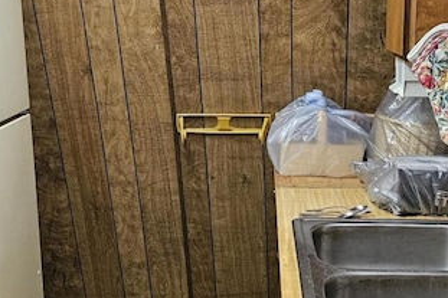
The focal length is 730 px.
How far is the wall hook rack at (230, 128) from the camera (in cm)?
287.1
